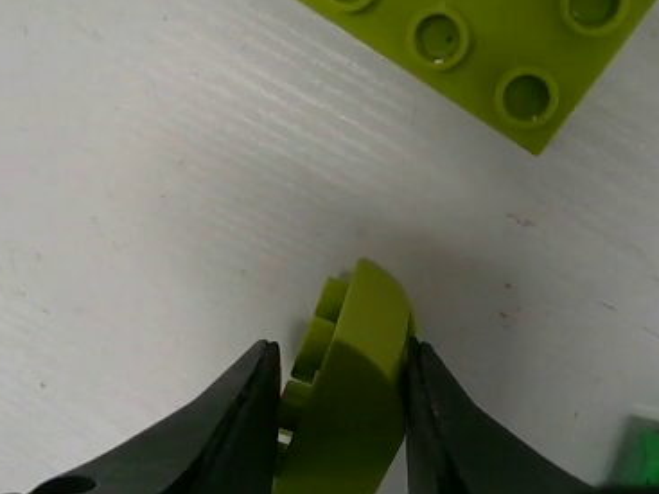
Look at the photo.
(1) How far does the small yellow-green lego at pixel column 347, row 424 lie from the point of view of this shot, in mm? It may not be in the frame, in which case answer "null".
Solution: 128
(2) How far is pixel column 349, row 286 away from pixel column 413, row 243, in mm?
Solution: 16
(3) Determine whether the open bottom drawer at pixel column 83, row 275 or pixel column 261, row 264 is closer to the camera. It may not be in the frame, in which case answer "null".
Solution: null
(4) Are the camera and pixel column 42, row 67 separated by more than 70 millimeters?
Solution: Yes
